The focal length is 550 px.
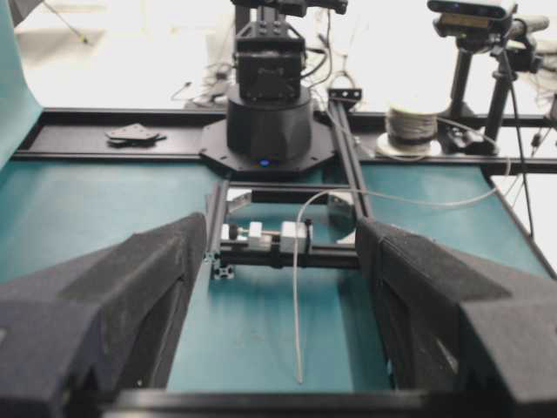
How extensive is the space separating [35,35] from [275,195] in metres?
1.128

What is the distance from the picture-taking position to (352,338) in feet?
1.693

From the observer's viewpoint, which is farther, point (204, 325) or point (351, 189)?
point (351, 189)

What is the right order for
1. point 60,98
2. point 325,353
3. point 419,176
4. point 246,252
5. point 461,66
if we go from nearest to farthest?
point 325,353 → point 246,252 → point 419,176 → point 461,66 → point 60,98

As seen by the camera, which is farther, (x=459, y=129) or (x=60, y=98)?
(x=60, y=98)

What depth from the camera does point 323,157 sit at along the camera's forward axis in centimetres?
76.1

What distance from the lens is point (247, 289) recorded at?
0.570 metres

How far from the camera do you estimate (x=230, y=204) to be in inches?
25.43

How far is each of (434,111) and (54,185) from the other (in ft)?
1.731

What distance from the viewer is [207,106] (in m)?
0.996

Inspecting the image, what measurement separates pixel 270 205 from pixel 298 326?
208 millimetres

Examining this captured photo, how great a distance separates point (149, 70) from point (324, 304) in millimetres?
856

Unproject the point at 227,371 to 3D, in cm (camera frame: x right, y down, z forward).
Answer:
(-3.7, 14.3, 47.9)

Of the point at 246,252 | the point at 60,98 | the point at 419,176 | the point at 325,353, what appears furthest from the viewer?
the point at 60,98

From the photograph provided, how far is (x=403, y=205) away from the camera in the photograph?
71.3cm

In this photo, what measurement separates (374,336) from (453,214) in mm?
249

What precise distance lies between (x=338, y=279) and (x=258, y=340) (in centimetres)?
12.2

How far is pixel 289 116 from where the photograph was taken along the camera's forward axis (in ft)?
2.353

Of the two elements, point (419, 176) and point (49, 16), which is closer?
point (419, 176)

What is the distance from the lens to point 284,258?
1.864 ft

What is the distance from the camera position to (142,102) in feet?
3.533

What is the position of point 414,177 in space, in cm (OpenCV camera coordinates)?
(20.2, -4.0, 77.4)

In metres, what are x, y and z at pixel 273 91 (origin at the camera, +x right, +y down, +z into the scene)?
(0.005, -0.147, 0.708)
